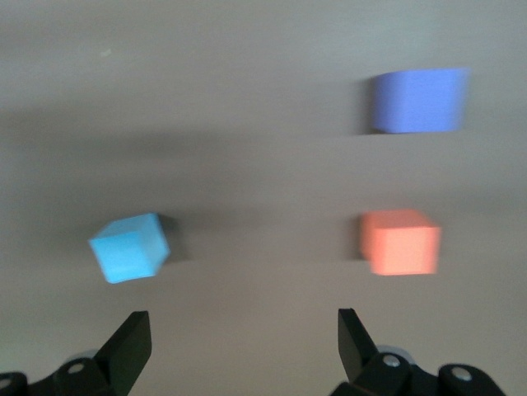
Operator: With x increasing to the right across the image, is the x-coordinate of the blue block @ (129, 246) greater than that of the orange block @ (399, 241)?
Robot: no
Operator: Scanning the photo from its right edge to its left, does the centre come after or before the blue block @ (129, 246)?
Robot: before
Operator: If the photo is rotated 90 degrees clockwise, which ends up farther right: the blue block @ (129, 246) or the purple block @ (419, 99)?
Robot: the purple block
